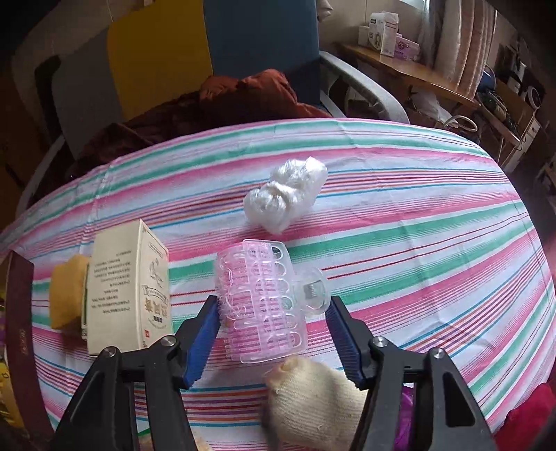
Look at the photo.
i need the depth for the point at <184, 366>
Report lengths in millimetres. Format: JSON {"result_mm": 63}
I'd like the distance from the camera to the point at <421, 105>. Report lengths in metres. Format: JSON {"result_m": 0.536}
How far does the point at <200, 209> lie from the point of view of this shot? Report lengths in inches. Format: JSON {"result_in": 7.8}
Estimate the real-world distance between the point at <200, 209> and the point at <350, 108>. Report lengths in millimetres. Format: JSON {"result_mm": 1101}
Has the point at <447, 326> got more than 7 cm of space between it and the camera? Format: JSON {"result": true}
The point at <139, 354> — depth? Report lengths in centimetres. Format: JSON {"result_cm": 6.5}
